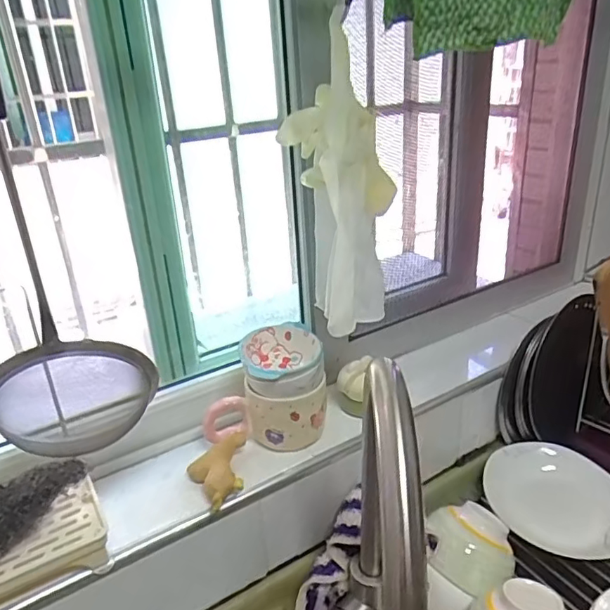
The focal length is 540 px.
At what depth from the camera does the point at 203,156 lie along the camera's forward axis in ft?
3.500

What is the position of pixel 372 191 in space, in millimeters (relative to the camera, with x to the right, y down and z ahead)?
(64, -107, 506)

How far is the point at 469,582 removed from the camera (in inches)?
21.80

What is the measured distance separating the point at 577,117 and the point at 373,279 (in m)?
0.594

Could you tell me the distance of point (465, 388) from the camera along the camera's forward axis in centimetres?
70.5

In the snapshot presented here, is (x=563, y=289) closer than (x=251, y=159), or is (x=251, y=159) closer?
(x=563, y=289)

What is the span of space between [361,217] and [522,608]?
0.380 meters

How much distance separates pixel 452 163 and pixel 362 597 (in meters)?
0.617

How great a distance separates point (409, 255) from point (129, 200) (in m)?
0.972

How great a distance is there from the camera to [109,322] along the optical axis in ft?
3.221

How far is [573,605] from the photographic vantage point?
587 millimetres

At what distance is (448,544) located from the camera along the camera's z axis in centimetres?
56.9

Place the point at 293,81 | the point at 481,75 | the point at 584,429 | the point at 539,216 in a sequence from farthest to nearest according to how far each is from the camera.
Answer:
the point at 539,216
the point at 584,429
the point at 481,75
the point at 293,81

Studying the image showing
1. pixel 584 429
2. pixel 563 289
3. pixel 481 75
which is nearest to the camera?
pixel 481 75

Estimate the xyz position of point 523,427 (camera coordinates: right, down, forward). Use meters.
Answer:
(0.318, 0.178, 0.779)

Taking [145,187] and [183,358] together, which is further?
[183,358]

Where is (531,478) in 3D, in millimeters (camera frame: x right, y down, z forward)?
(312, 239, 739)

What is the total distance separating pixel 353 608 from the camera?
1.766ft

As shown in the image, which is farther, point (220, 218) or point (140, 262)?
point (220, 218)

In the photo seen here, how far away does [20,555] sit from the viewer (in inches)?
17.83

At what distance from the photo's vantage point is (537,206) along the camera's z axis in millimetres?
1055

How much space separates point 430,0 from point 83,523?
0.573 m

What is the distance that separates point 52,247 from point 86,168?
17.9cm
